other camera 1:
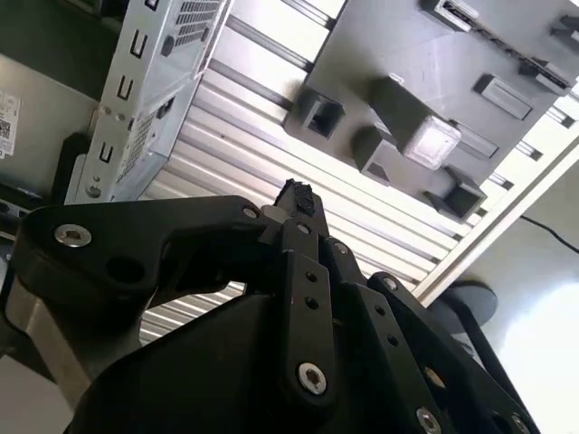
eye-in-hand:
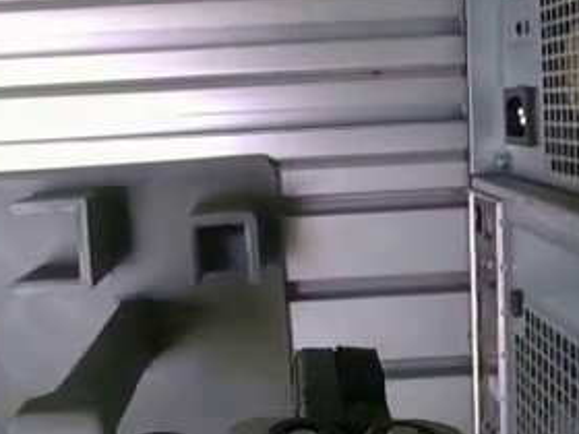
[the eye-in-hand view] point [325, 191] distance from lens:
37.7 cm
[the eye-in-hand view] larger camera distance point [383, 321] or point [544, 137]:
point [383, 321]
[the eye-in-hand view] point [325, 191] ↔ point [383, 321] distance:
6.6 cm
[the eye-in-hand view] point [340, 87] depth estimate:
37.0 cm
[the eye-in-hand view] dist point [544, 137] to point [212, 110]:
14.7 cm
